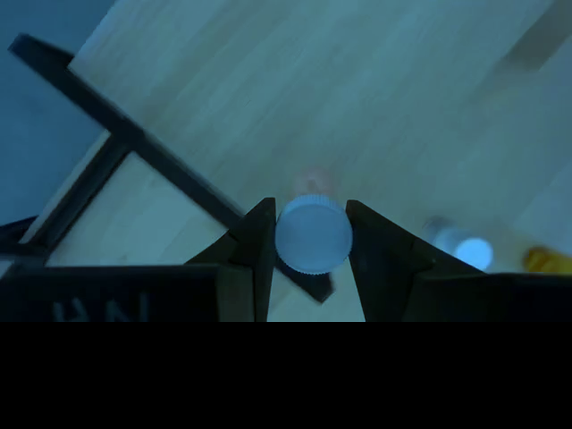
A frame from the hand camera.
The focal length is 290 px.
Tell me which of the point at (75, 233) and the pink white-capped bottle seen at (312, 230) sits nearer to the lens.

pink white-capped bottle seen at (312, 230)

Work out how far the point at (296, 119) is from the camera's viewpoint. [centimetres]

16.8

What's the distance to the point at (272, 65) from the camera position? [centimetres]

16.7

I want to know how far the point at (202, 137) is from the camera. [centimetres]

17.0

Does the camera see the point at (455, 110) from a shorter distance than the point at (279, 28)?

no

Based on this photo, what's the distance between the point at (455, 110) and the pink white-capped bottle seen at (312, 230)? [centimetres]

29.1

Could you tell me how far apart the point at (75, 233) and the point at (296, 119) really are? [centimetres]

30.9

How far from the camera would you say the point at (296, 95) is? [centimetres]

16.8

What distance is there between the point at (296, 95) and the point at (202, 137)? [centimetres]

6.0

